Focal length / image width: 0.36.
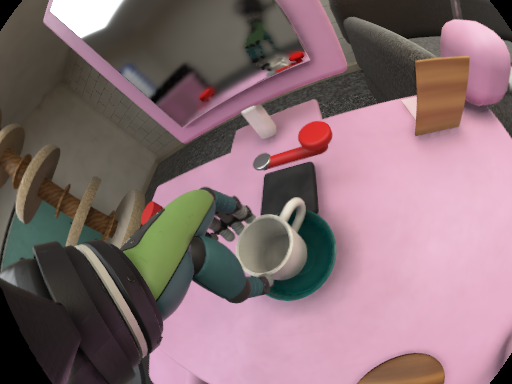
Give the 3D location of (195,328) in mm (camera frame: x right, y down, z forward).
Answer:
(-118, 265, 271)

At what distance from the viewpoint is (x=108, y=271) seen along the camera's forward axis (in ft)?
0.15

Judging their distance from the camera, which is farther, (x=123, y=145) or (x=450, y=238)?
(x=123, y=145)

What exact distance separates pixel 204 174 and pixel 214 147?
6.023ft

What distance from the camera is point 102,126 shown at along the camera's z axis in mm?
2384

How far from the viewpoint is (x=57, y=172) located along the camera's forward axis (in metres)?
1.61

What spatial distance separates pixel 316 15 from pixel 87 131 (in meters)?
3.73

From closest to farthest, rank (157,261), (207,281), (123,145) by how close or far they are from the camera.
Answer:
(157,261) → (207,281) → (123,145)

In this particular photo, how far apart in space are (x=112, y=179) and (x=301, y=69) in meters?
3.46

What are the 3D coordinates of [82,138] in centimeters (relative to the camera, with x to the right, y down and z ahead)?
(-299.9, -92.5, 203.1)

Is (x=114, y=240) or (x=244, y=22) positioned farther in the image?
(x=114, y=240)

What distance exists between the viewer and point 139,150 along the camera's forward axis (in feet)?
10.12

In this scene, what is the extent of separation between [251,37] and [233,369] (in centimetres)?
52.8

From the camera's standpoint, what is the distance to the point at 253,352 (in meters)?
0.20

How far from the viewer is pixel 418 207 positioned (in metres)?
0.18

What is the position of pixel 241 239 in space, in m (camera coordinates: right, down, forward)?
(-0.017, 0.056, 0.208)

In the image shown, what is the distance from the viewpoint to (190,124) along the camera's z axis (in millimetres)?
394

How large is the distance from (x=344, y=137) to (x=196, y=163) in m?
2.23

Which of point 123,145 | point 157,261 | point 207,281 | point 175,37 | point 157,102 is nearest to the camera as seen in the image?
point 157,261

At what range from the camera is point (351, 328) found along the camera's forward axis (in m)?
0.16

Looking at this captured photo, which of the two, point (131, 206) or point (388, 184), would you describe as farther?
point (131, 206)

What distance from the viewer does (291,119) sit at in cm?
41.3

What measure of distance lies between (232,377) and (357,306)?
0.23 metres
